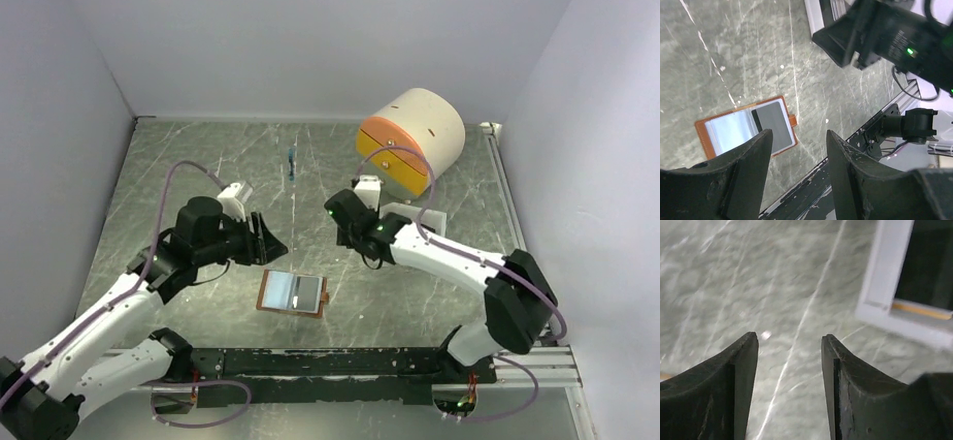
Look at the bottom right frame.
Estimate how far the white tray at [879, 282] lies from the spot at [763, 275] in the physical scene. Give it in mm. Estimated: 103 mm.
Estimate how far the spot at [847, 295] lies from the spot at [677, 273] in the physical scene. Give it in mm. Estimated: 159 mm.
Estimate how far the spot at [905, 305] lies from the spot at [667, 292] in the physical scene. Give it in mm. Estimated: 217 mm.
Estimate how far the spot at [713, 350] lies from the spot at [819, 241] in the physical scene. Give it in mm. Estimated: 142 mm.
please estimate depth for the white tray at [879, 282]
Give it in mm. Estimated at 203 mm.
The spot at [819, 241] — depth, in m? Roughly 0.233 m from the viewpoint.
